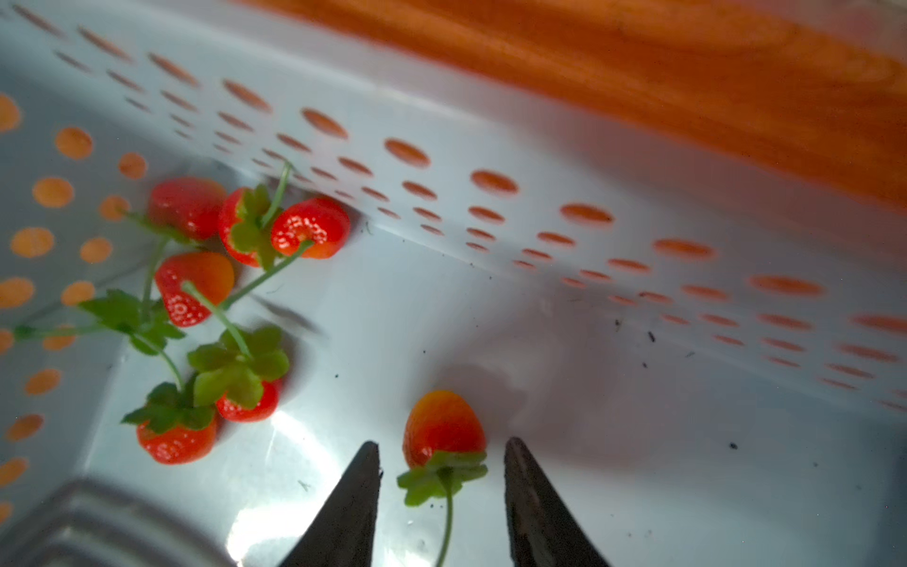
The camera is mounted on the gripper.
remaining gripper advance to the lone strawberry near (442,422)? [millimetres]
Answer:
approx. 10 millimetres
